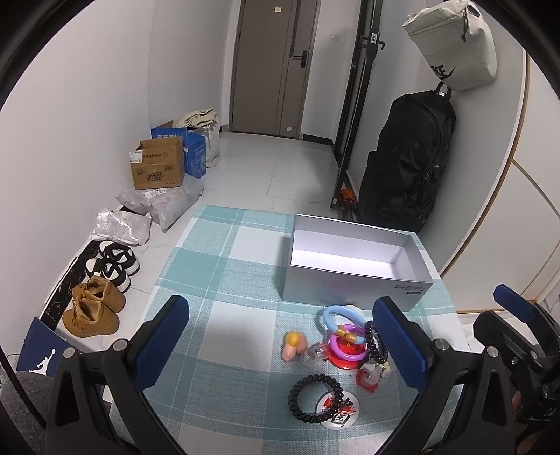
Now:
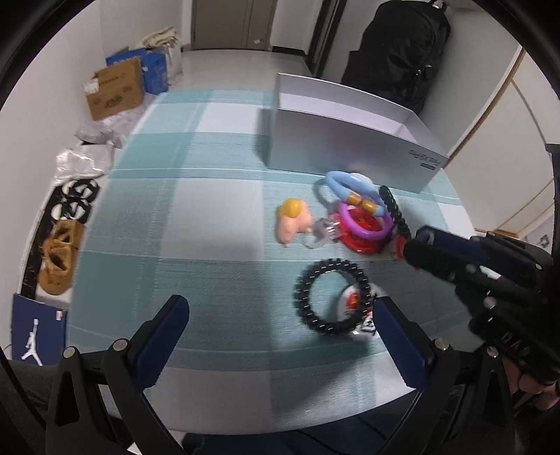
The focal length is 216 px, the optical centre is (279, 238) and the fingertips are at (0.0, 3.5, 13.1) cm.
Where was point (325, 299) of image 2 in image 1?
[309, 399]
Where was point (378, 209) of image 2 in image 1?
[358, 340]
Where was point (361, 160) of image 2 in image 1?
[355, 294]
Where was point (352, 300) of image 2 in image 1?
[328, 402]
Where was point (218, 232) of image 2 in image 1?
[240, 347]
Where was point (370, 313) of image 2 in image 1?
[340, 411]
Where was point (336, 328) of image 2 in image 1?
[312, 420]
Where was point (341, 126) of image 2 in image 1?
[337, 275]
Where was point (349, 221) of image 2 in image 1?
[335, 347]
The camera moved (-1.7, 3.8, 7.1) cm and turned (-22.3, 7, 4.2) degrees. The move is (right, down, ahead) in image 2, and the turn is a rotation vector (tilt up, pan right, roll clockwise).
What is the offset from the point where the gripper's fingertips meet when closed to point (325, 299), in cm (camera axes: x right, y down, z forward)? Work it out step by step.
Match in image 1: (309, 399)
Lens distortion: too large to triangulate
Depth ~ 14.0 cm
Right of the camera ~ 3.1 cm
Down from the camera ~ 4.1 cm
From the fingertips = (right, down, depth) - fingertips = (3.1, 4.1, 14.0) - (0.0, 3.5, 13.1) = (3.1, 0.6, 0.9) cm
Between the fingers? maybe
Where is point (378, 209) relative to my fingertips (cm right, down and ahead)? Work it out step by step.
Match in image 1: (358, 340)
Lens distortion: too large to triangulate
Depth ~ 14.9 cm
Right of the camera ~ 7.4 cm
Down from the camera ~ -2.2 cm
From the fingertips = (right, down, depth) - fingertips = (7.4, -2.2, 14.9) - (0.0, 3.5, 13.1) = (7.4, -5.7, 1.8) cm
Between the fingers? no
